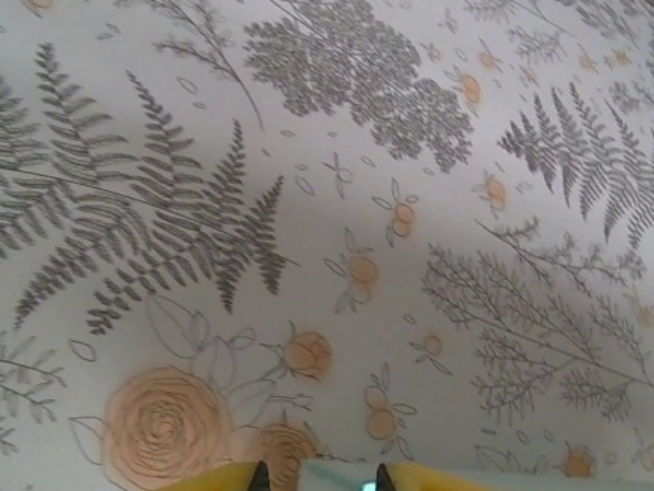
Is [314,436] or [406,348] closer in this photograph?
[314,436]

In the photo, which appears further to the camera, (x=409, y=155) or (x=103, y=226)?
(x=409, y=155)

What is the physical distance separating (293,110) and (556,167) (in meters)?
0.158

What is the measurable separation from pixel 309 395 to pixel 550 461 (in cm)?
11.9

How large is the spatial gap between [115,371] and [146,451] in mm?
27

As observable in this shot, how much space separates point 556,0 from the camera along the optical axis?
38.4cm

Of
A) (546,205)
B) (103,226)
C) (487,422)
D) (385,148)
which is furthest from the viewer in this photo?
(546,205)

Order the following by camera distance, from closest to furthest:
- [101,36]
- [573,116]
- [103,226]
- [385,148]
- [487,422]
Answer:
1. [103,226]
2. [101,36]
3. [487,422]
4. [385,148]
5. [573,116]

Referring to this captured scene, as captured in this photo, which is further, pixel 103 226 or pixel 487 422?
pixel 487 422

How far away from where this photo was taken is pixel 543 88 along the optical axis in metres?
0.343

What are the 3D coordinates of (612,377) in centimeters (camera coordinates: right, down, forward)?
(14.1, 6.5, 28.8)

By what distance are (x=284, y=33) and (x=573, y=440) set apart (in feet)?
0.733

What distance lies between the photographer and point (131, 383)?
0.182 metres

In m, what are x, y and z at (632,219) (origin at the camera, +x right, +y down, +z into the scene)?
(0.176, -0.015, 0.342)

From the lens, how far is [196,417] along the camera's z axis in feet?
0.617

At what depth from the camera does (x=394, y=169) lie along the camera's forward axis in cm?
26.7

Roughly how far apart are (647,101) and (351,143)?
0.811 feet

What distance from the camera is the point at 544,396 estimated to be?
263 millimetres

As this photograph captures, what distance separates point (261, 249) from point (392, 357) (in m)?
0.067

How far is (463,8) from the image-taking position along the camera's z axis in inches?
13.10

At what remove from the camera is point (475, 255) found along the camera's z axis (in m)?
0.272

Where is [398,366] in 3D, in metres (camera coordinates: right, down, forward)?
(0.028, 0.048, 0.231)

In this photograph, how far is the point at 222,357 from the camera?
19.9 centimetres
